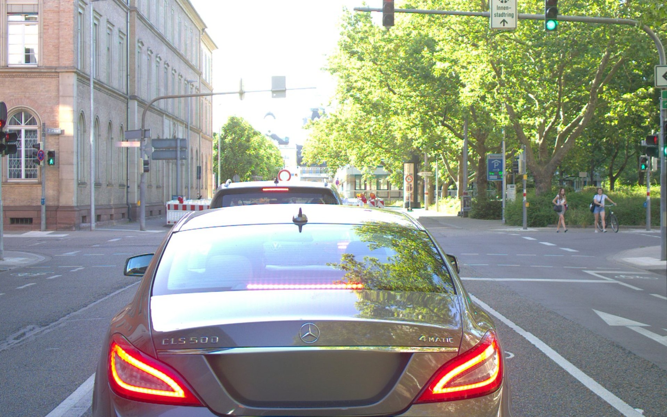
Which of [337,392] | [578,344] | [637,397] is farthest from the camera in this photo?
[578,344]

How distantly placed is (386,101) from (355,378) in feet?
222

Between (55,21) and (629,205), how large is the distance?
24544 millimetres

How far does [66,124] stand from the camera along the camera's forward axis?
1744 inches

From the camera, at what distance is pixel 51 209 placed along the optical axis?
44316 mm

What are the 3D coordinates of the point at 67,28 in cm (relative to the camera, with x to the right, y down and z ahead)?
(-983, -649, 4431)

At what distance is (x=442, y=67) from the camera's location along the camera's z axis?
65.5 m

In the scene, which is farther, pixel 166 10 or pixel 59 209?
pixel 166 10

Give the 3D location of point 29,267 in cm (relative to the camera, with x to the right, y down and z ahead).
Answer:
(-630, 130, 2485)

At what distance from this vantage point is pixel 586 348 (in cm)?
1176

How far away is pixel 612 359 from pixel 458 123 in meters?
59.0

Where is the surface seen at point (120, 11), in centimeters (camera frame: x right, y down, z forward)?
(-916, -832, 5183)

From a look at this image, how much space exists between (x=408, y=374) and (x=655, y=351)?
778 cm

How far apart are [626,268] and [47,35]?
27.2 metres

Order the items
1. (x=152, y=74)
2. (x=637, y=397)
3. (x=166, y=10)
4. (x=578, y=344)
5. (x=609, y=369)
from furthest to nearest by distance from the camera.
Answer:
1. (x=166, y=10)
2. (x=152, y=74)
3. (x=578, y=344)
4. (x=609, y=369)
5. (x=637, y=397)

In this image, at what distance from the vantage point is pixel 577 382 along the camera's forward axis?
9.56 metres

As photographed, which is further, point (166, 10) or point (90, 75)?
point (166, 10)

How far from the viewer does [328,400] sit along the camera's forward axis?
4.59 meters

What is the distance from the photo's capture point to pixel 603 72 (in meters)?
53.0

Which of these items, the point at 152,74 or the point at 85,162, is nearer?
the point at 85,162

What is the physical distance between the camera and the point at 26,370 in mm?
10406

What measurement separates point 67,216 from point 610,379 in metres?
36.6

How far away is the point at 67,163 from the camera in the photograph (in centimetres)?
4434
